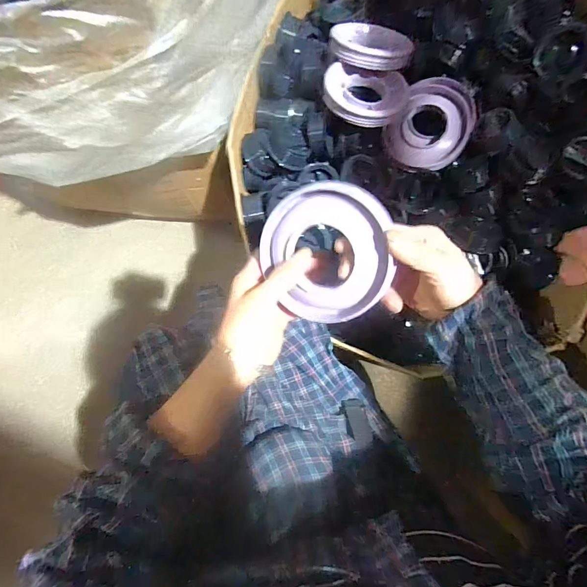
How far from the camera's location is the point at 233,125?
0.520 metres

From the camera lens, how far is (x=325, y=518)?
34.3 centimetres

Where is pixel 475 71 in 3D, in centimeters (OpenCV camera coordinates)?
(29.5, -35.9, 62.0)

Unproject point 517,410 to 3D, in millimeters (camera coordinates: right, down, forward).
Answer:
(207, 109, 341)

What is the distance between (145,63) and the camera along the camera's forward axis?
1.230 feet

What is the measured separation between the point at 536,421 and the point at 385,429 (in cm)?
16.5

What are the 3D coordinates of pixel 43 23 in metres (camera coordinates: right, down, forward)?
(-0.212, -0.229, 0.308)

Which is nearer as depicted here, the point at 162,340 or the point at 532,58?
the point at 162,340

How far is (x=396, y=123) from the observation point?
59.6 centimetres

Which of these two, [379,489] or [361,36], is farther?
[361,36]

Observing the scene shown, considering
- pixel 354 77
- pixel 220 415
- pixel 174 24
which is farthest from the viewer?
pixel 354 77

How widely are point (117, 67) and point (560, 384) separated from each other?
0.522 meters

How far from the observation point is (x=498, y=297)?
1.124ft

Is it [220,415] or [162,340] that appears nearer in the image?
[220,415]

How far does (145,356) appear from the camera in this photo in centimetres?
36.3

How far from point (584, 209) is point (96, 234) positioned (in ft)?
3.181

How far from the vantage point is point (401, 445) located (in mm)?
448

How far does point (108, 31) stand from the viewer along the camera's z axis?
334 mm

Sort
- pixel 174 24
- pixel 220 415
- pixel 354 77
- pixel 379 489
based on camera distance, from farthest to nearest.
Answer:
pixel 354 77
pixel 379 489
pixel 174 24
pixel 220 415

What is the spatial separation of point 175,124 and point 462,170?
442 millimetres

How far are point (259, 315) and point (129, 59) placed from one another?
286 mm

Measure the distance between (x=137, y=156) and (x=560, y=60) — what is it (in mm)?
635

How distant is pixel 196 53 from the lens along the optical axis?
400 mm
